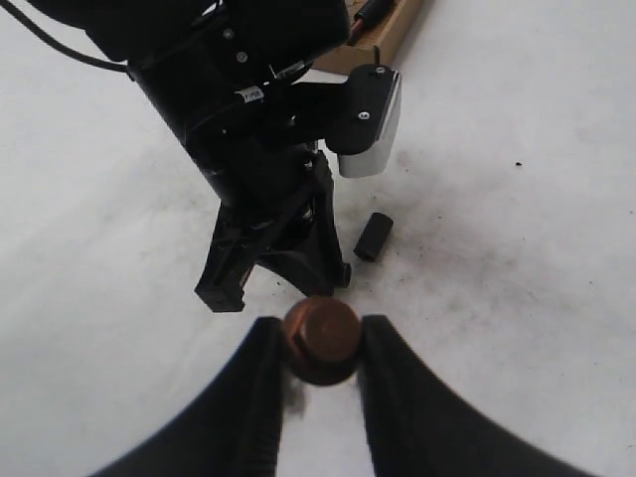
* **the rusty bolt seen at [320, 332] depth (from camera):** 10.6 cm
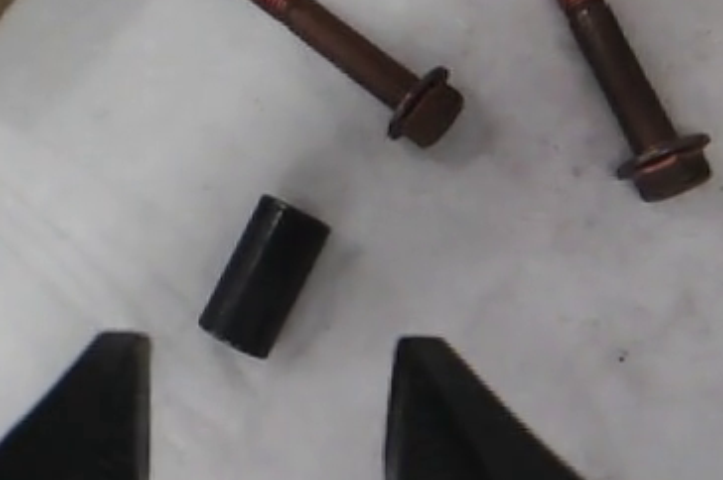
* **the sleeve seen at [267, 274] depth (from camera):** 21.6 cm
